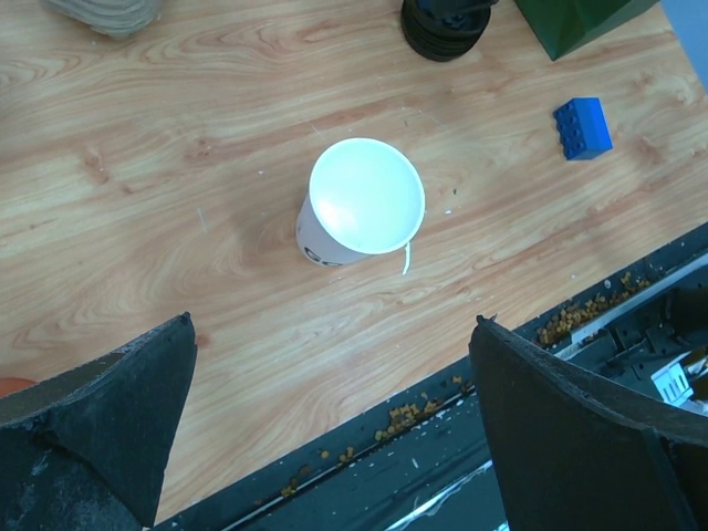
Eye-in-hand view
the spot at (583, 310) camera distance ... 54 cm
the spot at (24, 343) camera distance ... 35 cm
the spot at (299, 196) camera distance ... 45 cm
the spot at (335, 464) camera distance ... 41 cm
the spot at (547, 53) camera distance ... 60 cm
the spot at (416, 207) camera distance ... 36 cm
